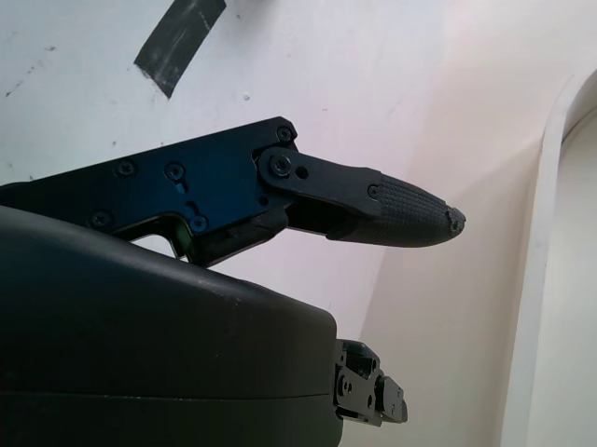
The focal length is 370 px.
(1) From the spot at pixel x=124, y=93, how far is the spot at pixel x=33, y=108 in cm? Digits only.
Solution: 4.6
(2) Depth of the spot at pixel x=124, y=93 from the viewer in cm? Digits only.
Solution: 19.1
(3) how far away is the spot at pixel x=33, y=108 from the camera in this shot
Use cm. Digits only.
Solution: 15.6
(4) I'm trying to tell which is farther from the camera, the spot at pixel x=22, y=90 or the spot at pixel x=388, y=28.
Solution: spot at pixel x=388, y=28
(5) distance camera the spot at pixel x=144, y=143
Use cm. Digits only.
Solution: 20.6
